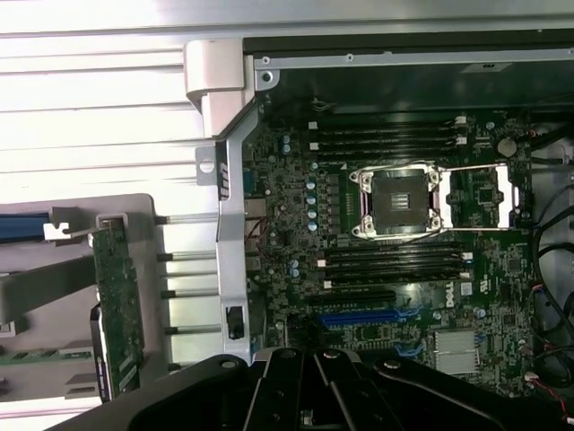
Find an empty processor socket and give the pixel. (399,202)
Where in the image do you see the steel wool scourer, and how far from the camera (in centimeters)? I can't answer that: there isn't a steel wool scourer in the photo.
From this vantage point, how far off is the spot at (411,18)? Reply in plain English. About 36.8 centimeters from the camera.
